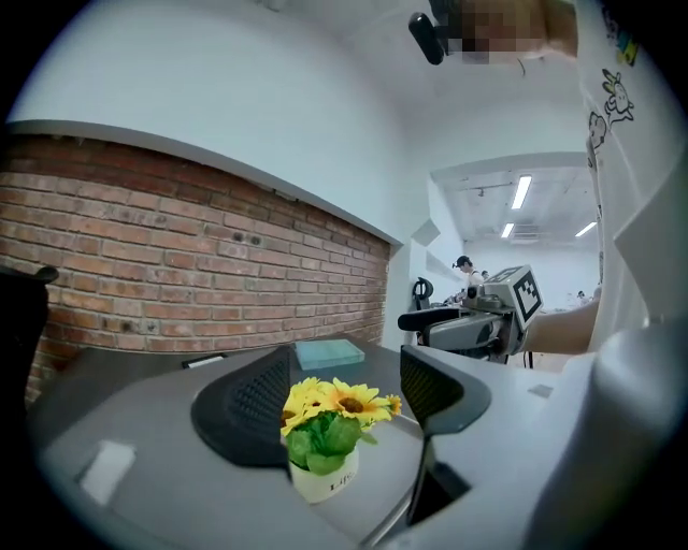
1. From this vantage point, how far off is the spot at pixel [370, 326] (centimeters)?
117.9 cm
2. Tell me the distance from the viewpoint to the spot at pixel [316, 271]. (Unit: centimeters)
82.0 cm
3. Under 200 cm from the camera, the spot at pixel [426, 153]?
yep
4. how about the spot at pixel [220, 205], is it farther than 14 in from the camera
yep
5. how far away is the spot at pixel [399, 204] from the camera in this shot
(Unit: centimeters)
120.5 cm
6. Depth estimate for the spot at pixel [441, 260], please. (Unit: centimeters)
215.3 cm
